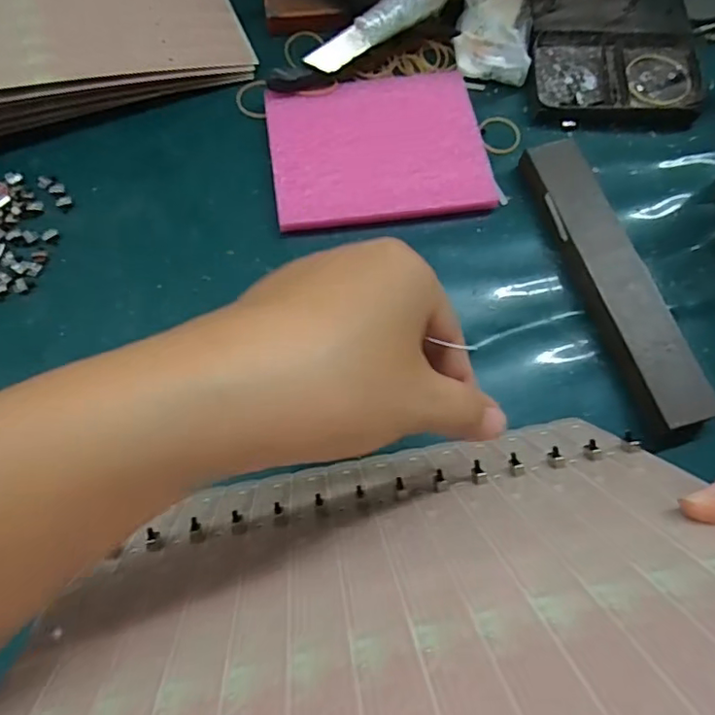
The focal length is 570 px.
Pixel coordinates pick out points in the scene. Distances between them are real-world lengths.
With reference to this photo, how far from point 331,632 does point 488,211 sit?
0.280 m

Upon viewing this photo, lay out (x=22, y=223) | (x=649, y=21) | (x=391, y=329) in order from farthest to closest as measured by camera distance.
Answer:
1. (x=649, y=21)
2. (x=22, y=223)
3. (x=391, y=329)

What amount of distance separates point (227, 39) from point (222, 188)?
0.403 feet

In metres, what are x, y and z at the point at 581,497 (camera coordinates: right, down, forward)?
(0.085, 0.053, 0.214)

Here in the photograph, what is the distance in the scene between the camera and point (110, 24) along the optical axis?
1.247 feet

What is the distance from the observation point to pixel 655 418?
0.978ft

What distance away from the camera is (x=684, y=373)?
29.9 centimetres

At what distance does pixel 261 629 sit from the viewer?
6.58 inches

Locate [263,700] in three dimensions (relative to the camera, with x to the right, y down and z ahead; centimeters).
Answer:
(-2.3, 8.5, 14.0)

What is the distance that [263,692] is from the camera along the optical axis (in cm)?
14.3

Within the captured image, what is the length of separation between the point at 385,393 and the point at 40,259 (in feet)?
0.898

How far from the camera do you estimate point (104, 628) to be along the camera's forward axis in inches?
7.02

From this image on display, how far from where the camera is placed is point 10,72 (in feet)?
1.137

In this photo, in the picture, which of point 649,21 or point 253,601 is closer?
point 253,601

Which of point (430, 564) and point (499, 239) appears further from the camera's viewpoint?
point (499, 239)

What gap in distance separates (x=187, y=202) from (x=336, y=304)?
9.16 inches

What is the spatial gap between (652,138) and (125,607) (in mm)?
413

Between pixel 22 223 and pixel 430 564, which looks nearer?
pixel 430 564

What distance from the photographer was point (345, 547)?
20.6cm

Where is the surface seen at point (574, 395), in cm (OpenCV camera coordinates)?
(12.2, 2.1, 31.7)

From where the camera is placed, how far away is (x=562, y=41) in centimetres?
39.8

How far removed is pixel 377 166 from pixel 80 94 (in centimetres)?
19.9

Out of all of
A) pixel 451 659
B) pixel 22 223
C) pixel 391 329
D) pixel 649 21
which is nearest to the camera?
pixel 451 659
